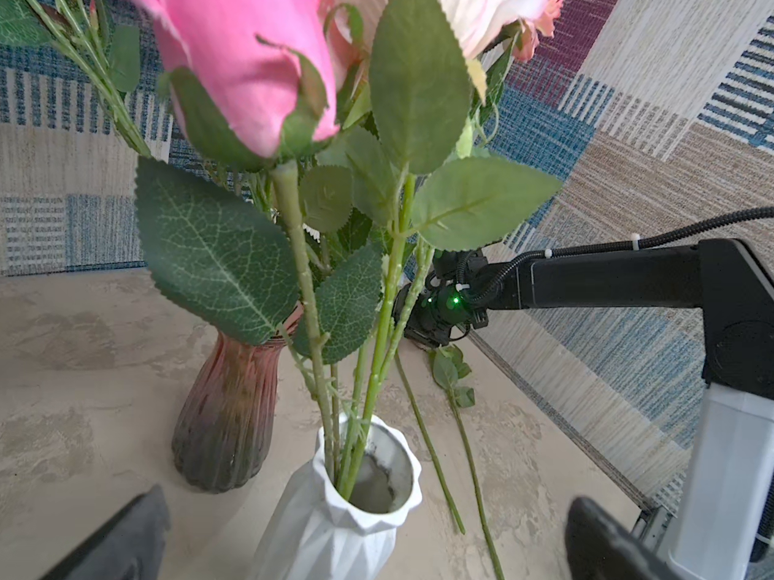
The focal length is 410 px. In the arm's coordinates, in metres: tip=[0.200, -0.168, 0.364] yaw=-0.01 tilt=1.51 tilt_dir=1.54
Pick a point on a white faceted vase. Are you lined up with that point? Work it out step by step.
White faceted vase: at (310, 566)
Going straight down, the gripper lands: below the picture
Error right in the picture ≈ 0.028 m
Error up in the picture ≈ 0.079 m
Picture right, in the arm's axes = (cos(yaw), sin(yaw)) = (cos(-0.01), sin(-0.01)) = (1.000, -0.010)
Picture up, in the arm's axes = (-sin(yaw), cos(yaw)) = (0.010, 1.000)
Move = error right * picture right + error up * picture up = 0.028 * (1.000, -0.010) + 0.079 * (0.010, 1.000) = (0.029, 0.079) m
Goal = tip + move = (0.200, -0.168) + (0.029, 0.079) = (0.229, -0.089) m
Length of the move = sqrt(0.029^2 + 0.079^2) = 0.084 m
Lined up (within 0.02 m)? 0.084 >= 0.02, so no
